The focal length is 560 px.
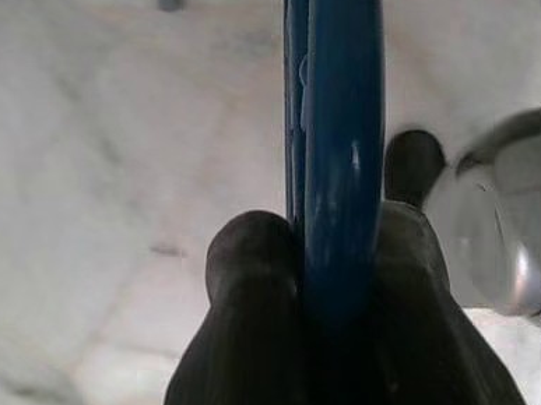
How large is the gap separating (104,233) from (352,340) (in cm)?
60.9

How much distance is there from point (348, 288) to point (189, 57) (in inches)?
22.36

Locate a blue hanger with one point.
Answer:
[341, 46]

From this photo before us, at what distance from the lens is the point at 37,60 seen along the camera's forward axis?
2.040 feet

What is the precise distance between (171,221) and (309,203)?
576 millimetres

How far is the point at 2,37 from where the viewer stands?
623mm

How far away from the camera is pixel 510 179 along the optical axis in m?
0.25

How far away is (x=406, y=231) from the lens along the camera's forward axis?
0.08 meters

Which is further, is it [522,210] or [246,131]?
[246,131]

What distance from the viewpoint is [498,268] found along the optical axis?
0.27m

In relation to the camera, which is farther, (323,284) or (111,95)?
(111,95)

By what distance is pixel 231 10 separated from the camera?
0.59 metres

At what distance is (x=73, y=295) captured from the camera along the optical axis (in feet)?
2.15

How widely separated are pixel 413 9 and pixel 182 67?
247 millimetres

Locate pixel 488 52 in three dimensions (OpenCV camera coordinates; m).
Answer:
(0.223, -0.153, 0.575)

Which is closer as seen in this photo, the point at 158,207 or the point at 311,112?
the point at 311,112

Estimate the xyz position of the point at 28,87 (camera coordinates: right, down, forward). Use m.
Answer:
(-0.270, -0.128, 0.627)

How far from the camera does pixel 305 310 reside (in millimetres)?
70
